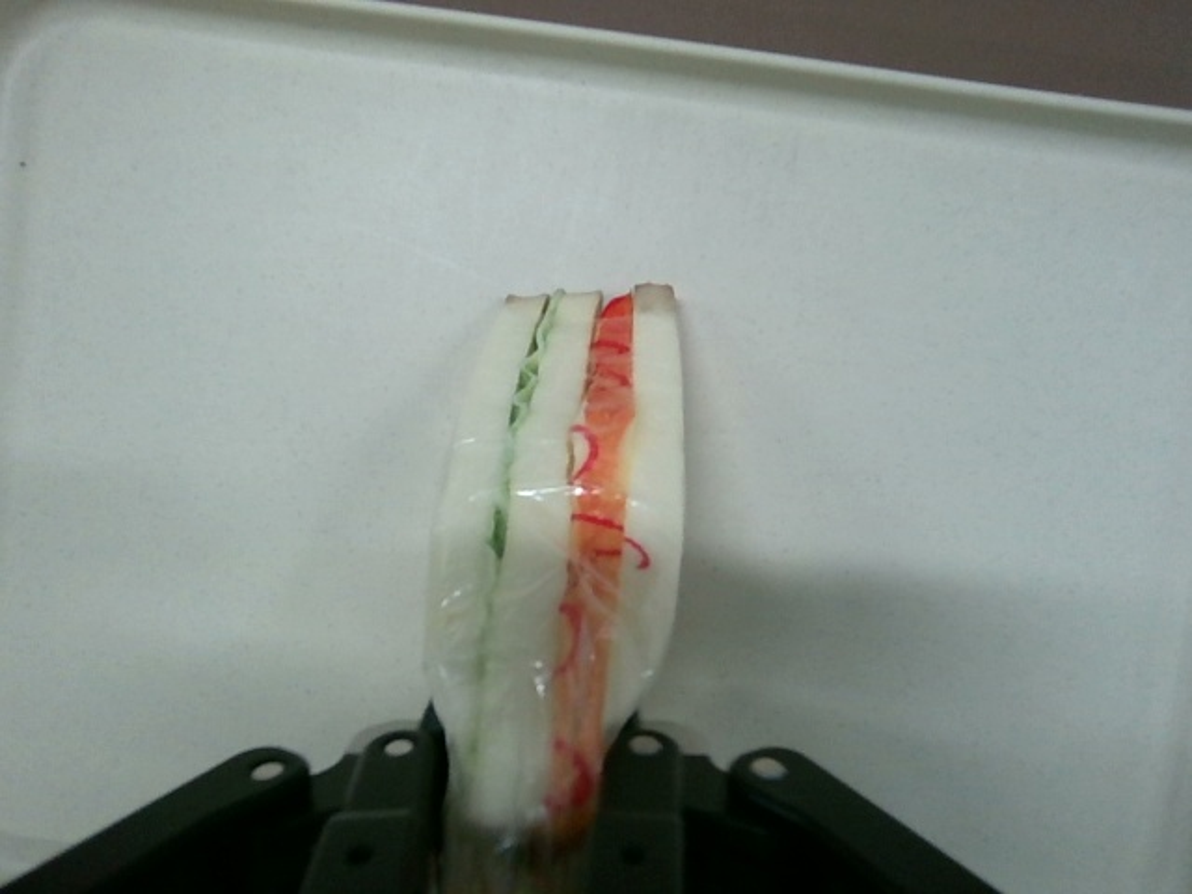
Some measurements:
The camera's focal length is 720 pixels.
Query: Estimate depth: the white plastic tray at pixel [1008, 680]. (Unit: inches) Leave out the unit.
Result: 8.0
